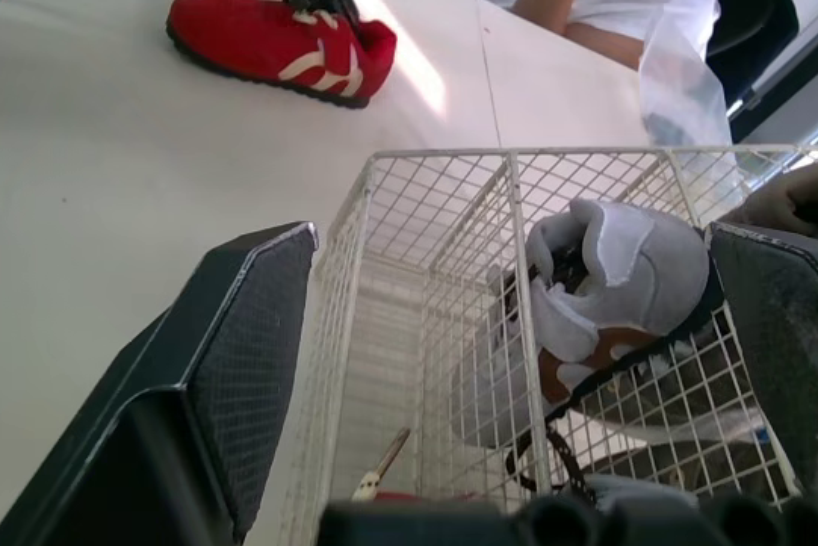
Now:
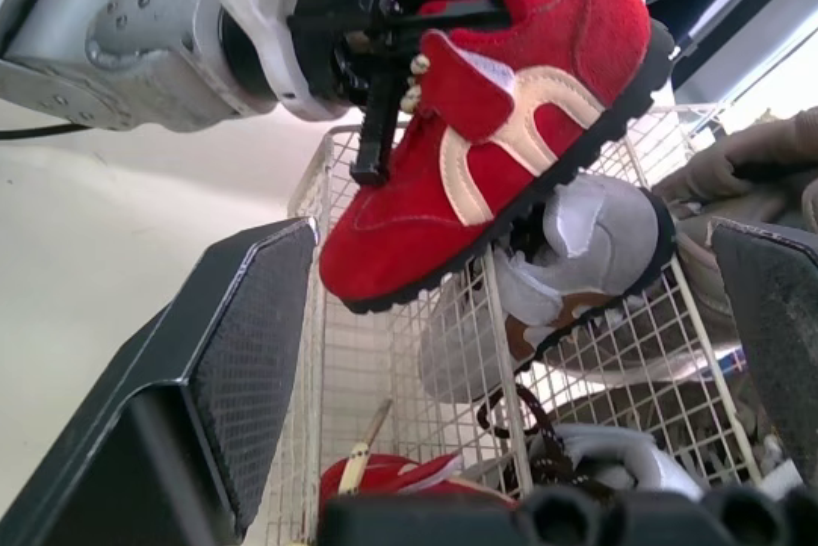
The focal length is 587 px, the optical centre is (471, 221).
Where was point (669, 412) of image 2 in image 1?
[717, 473]
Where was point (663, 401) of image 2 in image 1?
[710, 461]
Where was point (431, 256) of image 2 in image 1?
moved
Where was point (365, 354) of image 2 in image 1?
[393, 388]
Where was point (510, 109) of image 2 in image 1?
moved
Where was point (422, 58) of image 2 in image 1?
moved
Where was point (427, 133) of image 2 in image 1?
moved
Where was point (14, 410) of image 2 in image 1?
[36, 413]
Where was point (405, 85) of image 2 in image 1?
moved
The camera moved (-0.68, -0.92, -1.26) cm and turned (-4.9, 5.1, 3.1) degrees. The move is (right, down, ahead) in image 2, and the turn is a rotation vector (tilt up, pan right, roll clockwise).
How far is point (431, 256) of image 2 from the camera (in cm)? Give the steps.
Match in image 1: it moved, so can't triangulate
Depth ≈ 20.4 cm
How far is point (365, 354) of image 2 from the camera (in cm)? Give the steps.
Match in image 1: (393, 388)
Lens distortion: small
With the camera's turn undone = (393, 388) rotated by (4.9, -5.1, -3.1) degrees = (349, 342)
Disparity in x = 349 - 365 = -16 px
Pixels from centre = 349 - 471 = -122 px
Depth = (focal length · move right - pixels from centre · move ahead) / disparity = (587 · (-0.68) - (-122) · (-1.26)) / (-16) = (-399.16 - 153.72) / (-16) = -552.88 / (-16) = 34.6 cm
